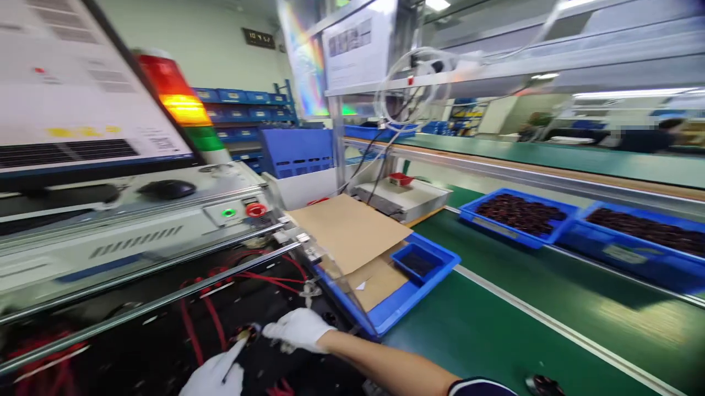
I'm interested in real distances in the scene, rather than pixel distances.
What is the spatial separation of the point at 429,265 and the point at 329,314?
0.368 m

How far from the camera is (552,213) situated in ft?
3.174

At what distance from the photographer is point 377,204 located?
952 mm

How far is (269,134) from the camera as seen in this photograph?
70.4 centimetres

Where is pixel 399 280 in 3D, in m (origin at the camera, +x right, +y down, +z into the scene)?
(0.136, 0.325, 0.540)

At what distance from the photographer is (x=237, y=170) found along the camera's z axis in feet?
1.493

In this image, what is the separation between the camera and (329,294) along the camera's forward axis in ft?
1.583

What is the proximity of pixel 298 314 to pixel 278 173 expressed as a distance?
0.701m

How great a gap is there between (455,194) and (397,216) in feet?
3.208

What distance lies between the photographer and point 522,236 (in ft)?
2.489

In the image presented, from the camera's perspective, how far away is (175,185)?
0.325 metres

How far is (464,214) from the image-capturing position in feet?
3.086

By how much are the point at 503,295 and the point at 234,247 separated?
960mm

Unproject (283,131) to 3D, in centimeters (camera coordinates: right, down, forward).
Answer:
(-30.7, -39.6, 73.7)

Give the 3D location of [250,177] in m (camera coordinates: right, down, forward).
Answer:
(-0.262, -0.081, 0.433)

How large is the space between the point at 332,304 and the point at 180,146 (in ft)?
1.965

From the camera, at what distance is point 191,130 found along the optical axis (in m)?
0.368
